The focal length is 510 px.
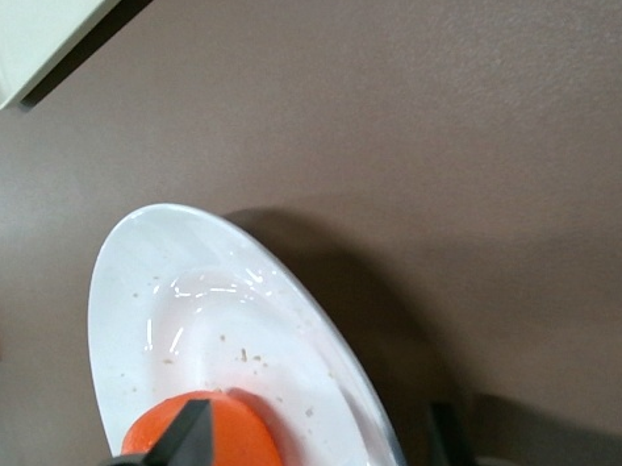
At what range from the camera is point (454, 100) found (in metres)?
0.146

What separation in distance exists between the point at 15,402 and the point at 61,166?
1.195ft

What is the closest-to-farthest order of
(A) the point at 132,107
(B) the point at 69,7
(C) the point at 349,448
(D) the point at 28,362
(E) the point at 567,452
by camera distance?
(E) the point at 567,452 → (C) the point at 349,448 → (A) the point at 132,107 → (B) the point at 69,7 → (D) the point at 28,362

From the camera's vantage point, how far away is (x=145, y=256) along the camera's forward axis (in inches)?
9.97

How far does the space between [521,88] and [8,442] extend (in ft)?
2.442

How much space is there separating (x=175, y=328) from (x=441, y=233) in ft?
0.545

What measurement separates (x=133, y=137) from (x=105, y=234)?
0.262ft

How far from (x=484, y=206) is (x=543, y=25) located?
50mm

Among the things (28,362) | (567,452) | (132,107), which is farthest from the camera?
(28,362)

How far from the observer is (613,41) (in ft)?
0.374

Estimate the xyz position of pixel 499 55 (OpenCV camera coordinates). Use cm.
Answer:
(5.1, -4.8, 13.4)

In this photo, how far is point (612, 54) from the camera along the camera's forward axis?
115 mm

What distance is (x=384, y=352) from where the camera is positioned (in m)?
0.184

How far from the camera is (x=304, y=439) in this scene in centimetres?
21.1

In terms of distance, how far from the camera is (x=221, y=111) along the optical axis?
226 millimetres

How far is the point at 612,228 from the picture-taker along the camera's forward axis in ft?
0.399

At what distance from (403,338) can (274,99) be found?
104 mm

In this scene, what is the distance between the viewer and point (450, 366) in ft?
0.539

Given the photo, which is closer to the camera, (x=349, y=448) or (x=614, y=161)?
(x=614, y=161)

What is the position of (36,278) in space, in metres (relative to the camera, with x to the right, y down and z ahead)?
(-0.232, 0.039, 0.451)

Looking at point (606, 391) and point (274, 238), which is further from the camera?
point (274, 238)

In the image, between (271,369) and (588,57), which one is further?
(271,369)

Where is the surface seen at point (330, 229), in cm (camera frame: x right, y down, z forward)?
(0.8, -0.1, 19.2)
